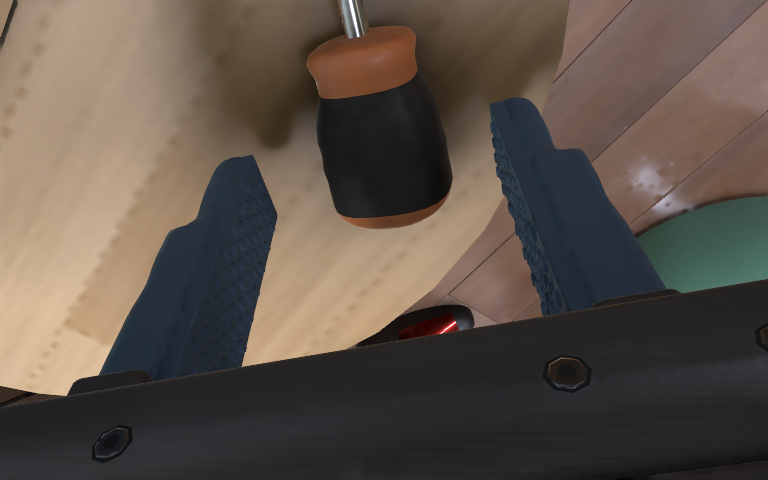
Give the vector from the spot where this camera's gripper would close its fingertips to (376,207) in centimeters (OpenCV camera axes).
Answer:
(0.0, 1.2, 0.3)

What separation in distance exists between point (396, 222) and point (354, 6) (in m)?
0.055

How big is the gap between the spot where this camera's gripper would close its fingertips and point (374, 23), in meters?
0.039

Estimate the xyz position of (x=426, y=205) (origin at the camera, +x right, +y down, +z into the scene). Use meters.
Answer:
(0.011, -0.009, 0.154)

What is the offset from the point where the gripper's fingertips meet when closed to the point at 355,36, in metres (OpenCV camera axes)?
(-0.005, -0.030, -0.007)

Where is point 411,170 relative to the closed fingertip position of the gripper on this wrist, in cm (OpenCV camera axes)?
(0.9, 0.2, -0.3)

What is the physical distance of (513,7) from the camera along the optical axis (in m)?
0.155

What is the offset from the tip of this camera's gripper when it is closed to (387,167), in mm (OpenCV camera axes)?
(3, 2, -4)

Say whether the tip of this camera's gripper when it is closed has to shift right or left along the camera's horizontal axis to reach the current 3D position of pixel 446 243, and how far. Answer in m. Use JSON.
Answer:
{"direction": "right", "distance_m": 0.024}

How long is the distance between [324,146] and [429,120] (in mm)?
28

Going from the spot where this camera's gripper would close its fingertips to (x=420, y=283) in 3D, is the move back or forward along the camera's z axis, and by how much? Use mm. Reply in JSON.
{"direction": "forward", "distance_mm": 62}

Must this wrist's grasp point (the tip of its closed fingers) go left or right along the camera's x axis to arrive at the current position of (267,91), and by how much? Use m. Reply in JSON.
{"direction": "left", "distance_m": 0.032}

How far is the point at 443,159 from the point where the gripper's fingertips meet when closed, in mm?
18

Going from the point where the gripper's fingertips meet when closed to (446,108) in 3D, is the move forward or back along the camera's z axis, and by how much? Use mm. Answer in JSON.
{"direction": "forward", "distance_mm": 21}

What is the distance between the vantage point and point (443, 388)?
0.200 ft

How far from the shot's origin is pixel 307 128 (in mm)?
176

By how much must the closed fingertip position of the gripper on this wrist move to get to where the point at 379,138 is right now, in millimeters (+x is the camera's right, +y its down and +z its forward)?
(1, -5, -7)

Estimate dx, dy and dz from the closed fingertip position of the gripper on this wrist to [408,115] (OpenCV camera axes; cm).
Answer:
(0.8, -1.1, -0.8)

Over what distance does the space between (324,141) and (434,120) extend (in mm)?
29

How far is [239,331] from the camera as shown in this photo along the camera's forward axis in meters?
0.119
